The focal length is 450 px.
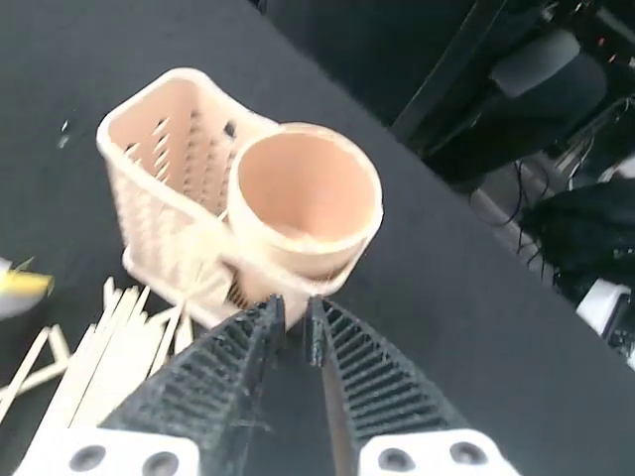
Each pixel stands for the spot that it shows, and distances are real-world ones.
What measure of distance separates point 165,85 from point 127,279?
15.9 centimetres

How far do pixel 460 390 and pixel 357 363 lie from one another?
317 mm

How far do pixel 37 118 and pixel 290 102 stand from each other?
0.224 m

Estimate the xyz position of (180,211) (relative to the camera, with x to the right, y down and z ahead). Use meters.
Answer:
(-0.069, -0.010, 0.236)

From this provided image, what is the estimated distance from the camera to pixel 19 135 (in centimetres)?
37.2

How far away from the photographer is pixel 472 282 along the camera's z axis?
16.52 inches

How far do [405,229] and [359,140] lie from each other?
102 mm

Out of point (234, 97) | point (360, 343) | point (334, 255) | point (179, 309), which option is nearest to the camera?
point (360, 343)

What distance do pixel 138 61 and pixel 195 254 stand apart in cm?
25.1

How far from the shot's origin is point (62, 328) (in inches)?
12.78

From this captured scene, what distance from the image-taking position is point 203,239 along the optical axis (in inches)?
9.81

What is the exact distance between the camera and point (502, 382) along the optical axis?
1.278 ft

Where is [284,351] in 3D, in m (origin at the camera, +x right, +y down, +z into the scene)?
(-0.022, 0.095, 0.356)

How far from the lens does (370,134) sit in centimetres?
45.7

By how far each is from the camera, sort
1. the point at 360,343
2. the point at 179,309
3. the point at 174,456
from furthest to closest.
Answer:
the point at 179,309 → the point at 360,343 → the point at 174,456

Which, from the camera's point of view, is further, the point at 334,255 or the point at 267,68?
the point at 267,68

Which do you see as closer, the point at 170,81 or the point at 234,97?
the point at 170,81

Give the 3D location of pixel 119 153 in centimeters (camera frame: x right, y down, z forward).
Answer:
(-10.0, -4.1, 23.5)

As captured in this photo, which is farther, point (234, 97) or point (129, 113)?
point (234, 97)

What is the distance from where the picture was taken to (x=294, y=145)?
0.254 metres

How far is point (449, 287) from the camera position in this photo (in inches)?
16.23

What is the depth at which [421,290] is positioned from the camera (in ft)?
1.328
